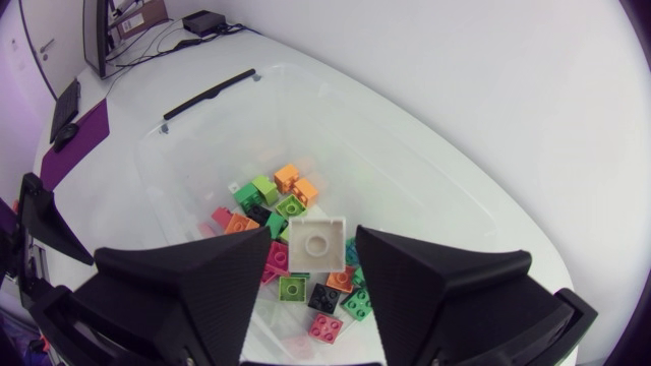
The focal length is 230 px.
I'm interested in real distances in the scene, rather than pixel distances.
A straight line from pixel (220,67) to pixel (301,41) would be 24.0 centimetres long.
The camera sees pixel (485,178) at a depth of 38.3 centimetres.
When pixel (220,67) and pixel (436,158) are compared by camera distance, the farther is pixel (220,67).
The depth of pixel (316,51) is 57.5 centimetres.
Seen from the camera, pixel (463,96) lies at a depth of 36.1 centimetres.
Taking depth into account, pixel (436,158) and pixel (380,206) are 24.2 centimetres apart.
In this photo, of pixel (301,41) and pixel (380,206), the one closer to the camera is pixel (380,206).
